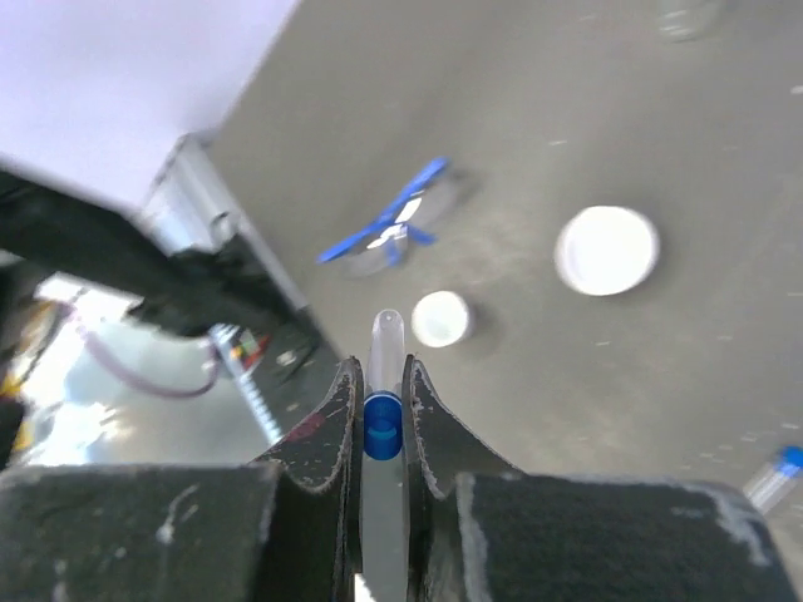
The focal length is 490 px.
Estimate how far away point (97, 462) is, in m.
0.739
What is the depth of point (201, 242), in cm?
65.3
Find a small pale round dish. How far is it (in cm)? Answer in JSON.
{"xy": [609, 245], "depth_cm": 35.8}
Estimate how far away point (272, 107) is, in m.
0.612
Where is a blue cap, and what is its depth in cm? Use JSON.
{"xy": [383, 406], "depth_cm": 10.5}
